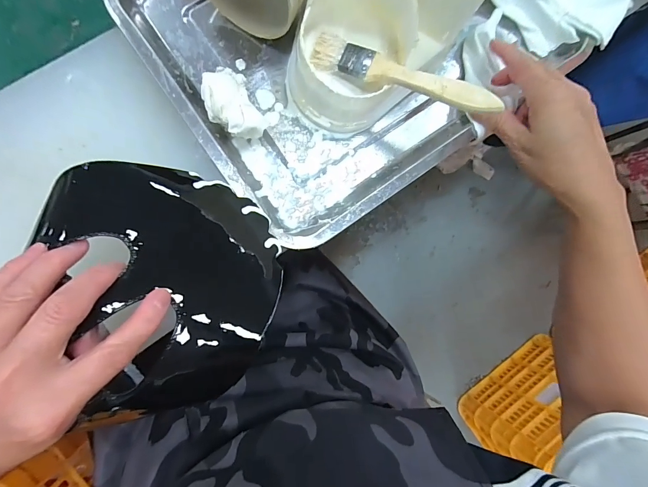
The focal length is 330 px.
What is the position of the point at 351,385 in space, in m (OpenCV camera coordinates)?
(0.029, 0.149, 0.348)

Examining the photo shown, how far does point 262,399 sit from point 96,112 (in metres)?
0.308

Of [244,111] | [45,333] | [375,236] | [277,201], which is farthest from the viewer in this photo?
[375,236]

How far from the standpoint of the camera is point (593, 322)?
0.911ft

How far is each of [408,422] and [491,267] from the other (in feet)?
3.475

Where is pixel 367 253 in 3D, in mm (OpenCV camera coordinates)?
(147, 33, 1113)

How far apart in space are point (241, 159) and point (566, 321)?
0.326 m

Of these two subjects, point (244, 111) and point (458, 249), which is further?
point (458, 249)

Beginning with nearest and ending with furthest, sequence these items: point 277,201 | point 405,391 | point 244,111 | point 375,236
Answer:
point 244,111
point 277,201
point 405,391
point 375,236

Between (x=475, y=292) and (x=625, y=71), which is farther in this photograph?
(x=475, y=292)

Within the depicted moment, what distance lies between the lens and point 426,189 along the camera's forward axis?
3.737 ft

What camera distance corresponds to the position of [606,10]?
1.079ft

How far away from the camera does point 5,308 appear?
169 mm

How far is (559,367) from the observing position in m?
0.310

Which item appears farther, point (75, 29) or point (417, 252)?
point (417, 252)

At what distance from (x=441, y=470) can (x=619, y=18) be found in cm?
45.1

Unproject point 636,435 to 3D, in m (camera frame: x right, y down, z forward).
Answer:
(0.191, 0.117, 0.201)

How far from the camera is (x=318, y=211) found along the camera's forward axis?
0.989 ft

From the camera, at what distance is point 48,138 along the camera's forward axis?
277 millimetres

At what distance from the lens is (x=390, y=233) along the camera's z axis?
3.688ft

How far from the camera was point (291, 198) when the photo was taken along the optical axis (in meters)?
0.301

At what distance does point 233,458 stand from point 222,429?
57mm

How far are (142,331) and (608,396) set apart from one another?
360 millimetres
